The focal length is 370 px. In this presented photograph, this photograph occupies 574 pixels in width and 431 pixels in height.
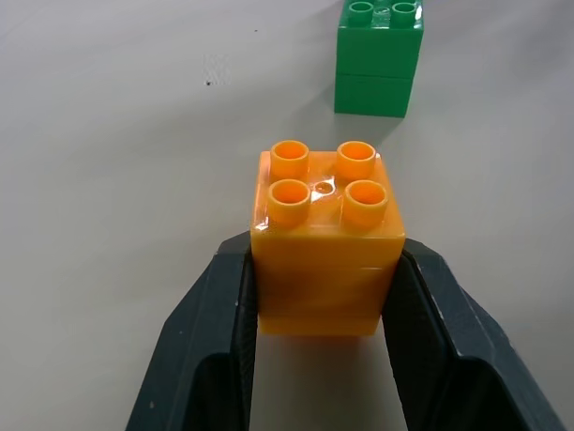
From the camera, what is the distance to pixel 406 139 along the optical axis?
15.0 cm

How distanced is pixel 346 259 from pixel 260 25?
0.199 metres

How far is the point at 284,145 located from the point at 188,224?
0.176ft

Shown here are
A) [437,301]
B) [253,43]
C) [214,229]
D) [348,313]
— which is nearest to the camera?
[437,301]

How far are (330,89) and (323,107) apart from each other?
14 millimetres

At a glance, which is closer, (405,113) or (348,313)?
(348,313)

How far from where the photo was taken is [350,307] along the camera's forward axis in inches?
3.46

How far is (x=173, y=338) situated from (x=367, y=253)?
0.040 metres

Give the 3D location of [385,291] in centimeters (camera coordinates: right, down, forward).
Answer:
(2.2, 1.7, 8.3)

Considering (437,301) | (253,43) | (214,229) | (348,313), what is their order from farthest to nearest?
(253,43)
(214,229)
(348,313)
(437,301)

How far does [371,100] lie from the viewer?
0.158 metres

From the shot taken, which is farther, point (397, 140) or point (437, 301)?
point (397, 140)

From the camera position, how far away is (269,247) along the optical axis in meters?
0.076

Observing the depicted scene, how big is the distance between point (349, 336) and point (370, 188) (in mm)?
36

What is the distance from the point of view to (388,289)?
0.275ft

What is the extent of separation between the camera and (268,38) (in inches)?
8.52

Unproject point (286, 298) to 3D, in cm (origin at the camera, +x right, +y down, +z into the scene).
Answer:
(0.0, 1.9, 8.7)

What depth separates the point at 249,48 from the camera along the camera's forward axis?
21.2 cm

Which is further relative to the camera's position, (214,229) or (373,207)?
(214,229)

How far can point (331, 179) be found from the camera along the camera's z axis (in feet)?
0.295

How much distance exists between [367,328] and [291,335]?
0.019m

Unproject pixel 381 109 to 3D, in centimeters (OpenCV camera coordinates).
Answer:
(4.1, -4.6, 16.0)

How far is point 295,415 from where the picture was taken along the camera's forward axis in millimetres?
81
